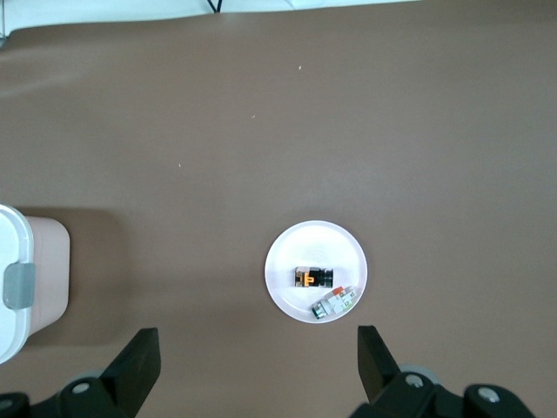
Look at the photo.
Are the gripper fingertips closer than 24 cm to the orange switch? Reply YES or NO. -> NO.
